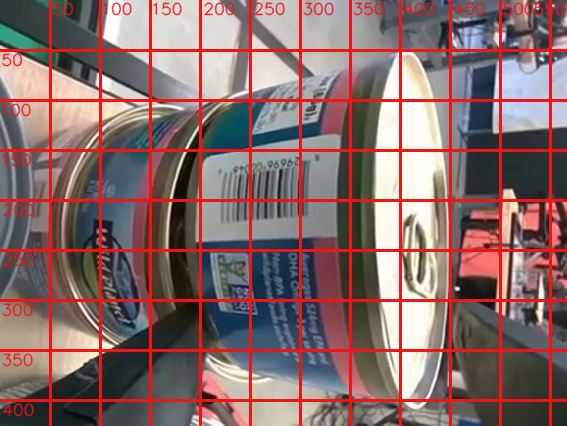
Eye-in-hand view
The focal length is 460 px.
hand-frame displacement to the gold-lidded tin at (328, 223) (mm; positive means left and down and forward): 4, -30, -13
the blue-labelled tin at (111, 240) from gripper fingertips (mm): 60
